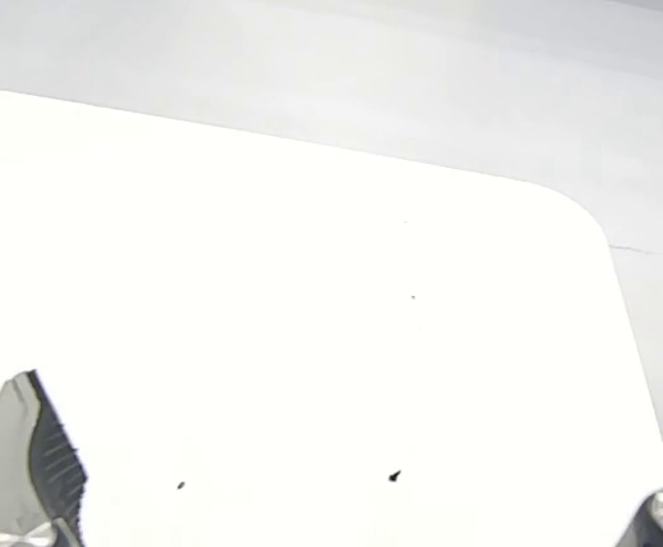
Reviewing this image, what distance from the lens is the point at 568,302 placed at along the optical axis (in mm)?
355

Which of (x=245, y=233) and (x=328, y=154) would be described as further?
(x=328, y=154)

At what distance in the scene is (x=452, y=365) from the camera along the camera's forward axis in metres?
0.31

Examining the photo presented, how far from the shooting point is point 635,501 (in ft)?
0.88

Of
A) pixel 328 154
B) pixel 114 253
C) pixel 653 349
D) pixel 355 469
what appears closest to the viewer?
pixel 355 469

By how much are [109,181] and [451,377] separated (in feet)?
0.76

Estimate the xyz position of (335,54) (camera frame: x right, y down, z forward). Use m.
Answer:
(-0.009, -0.604, 1.800)

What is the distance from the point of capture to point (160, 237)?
0.35 m

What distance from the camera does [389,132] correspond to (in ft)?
5.16

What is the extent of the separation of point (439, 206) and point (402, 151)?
1151 millimetres

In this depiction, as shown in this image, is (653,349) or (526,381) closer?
(526,381)

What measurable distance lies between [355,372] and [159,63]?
1549 millimetres

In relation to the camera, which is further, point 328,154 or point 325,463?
point 328,154

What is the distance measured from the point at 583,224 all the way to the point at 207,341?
0.843 ft

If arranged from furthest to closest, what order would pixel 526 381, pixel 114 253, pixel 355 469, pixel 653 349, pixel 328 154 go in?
pixel 653 349, pixel 328 154, pixel 114 253, pixel 526 381, pixel 355 469

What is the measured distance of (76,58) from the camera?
5.391 feet

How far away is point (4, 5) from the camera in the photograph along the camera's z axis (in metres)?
1.79

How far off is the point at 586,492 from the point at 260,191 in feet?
0.83

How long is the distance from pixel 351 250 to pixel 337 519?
6.41 inches

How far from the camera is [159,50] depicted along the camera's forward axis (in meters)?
1.71

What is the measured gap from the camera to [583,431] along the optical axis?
294 millimetres

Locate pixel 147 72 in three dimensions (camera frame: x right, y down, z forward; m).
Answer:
(-0.481, -0.497, 1.633)

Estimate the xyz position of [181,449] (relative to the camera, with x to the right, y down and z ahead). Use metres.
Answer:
(-0.069, 0.078, 0.265)
